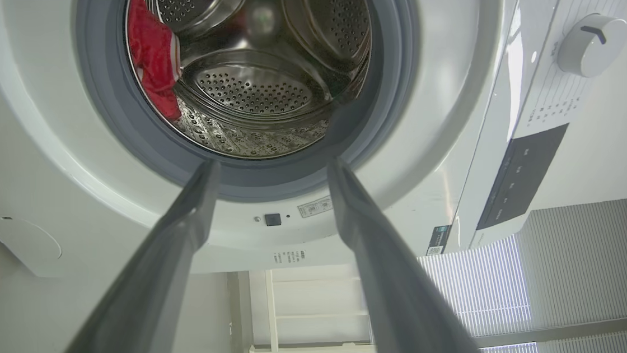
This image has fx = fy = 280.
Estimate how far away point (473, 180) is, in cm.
34.0
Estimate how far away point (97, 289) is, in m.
0.651
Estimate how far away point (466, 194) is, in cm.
35.2
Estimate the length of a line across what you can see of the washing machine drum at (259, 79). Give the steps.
Real size: about 34.1 cm
Endpoints: (84, 79), (411, 79)
Apparent size = 411 - 84 = 327 px
